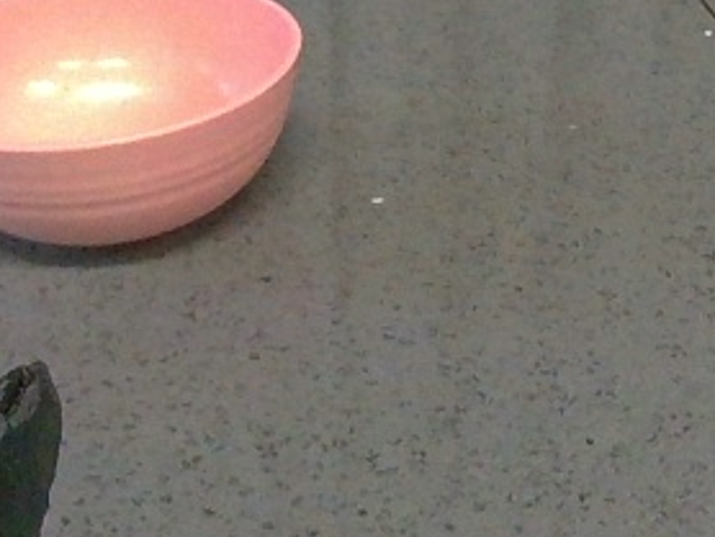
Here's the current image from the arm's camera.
Q: i need the depth for the spot at pixel (42, 204)
[A] 14.1cm
[B] 29.4cm
A: B
Q: depth from camera for the spot at pixel (533, 466)
[A] 54.2cm
[B] 25.9cm
A: B
Q: Give the depth of the spot at pixel (680, 145) relative to the camera.
[A] 143.7cm
[B] 74.4cm
[C] 38.5cm
A: C
